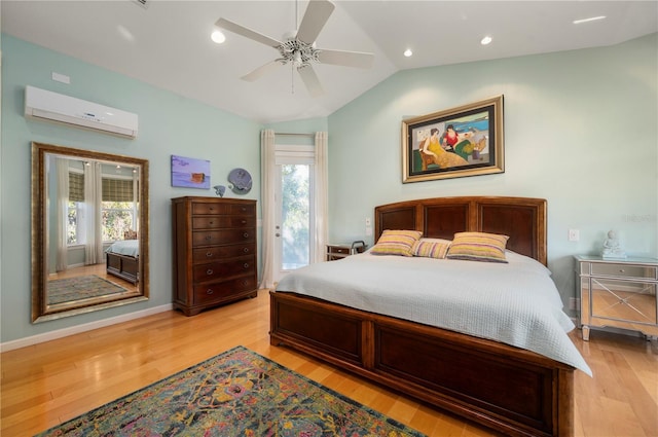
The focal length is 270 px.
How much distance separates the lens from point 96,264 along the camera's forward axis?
285 cm

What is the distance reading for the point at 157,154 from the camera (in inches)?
128

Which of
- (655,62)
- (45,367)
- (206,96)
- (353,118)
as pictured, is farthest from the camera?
(353,118)

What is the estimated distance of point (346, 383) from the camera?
72.6 inches

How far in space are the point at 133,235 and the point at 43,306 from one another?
0.94m

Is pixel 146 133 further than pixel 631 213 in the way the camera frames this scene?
Yes

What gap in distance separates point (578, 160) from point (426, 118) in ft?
5.48

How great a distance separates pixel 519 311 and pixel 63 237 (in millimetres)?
3805

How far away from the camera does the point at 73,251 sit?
269cm

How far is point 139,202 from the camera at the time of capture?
10.2ft

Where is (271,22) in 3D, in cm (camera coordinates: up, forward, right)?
(191, 259, -56)

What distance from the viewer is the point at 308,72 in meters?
2.41

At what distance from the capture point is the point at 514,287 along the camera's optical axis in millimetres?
1600

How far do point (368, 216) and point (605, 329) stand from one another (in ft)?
9.19

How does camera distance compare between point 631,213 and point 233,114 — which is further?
point 233,114

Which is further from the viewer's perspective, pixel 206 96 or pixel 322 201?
pixel 322 201

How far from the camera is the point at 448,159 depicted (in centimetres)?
341

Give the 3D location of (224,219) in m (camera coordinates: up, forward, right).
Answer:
(-0.01, 3.50, -1.37)

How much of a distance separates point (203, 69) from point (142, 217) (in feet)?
6.12

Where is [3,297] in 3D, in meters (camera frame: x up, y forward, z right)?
(-0.68, 2.29, -2.80)

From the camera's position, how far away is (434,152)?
3.50m

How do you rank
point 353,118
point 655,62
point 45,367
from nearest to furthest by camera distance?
point 45,367 < point 655,62 < point 353,118

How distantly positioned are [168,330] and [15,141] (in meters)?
2.18
